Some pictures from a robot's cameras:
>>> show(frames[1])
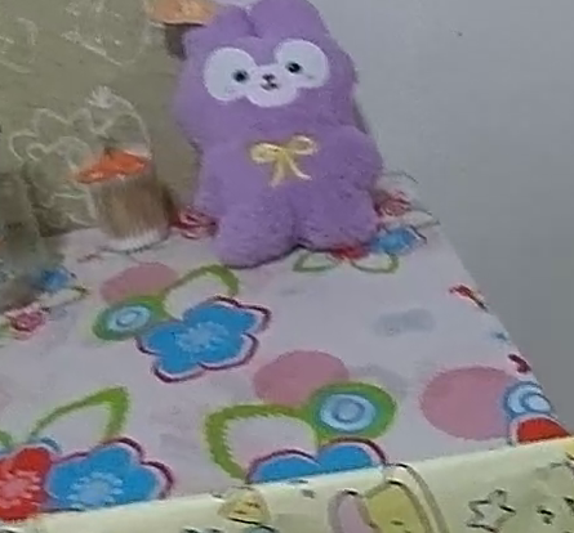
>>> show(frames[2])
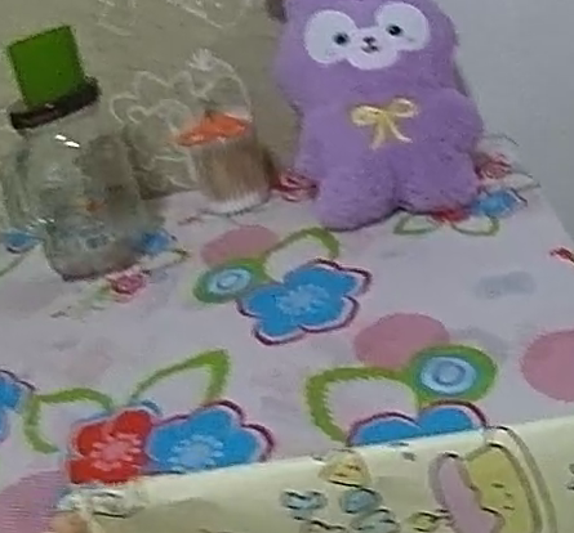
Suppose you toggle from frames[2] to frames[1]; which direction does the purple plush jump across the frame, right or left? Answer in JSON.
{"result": "left"}

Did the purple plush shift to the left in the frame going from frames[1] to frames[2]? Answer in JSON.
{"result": "no"}

